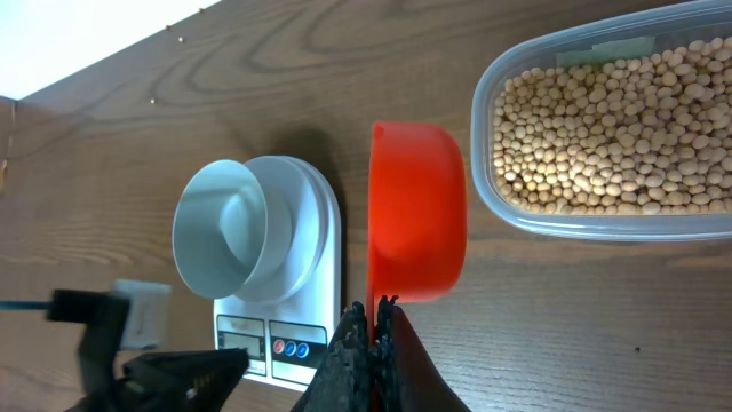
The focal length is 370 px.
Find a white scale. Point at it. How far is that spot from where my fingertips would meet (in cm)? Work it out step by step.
Where the fingertips would meet: at (361, 340), depth ≈ 9.5 cm
White scale: at (276, 319), depth ≈ 35.2 cm
Forward = object depth - fingertip depth = 35.2 - 9.5 = 25.7 cm
Right of the fingertips ≈ -8.2 cm
Down from the fingertips ≈ 7.5 cm
Distance = √(forward² + right² + down²) = √(25.7² + (-8.2)² + 7.5²) = 28.0 cm
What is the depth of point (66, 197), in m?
0.636
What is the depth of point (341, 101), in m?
0.374
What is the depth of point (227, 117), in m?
0.457
